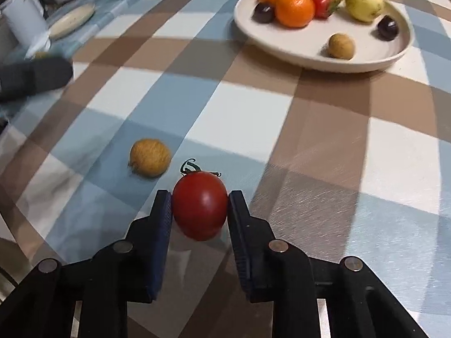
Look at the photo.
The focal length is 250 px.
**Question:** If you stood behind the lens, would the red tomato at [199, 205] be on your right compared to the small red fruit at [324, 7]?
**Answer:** No

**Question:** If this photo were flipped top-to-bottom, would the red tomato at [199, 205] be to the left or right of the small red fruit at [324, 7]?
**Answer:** Left

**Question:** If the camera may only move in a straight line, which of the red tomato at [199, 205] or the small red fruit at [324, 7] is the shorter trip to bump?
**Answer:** The red tomato

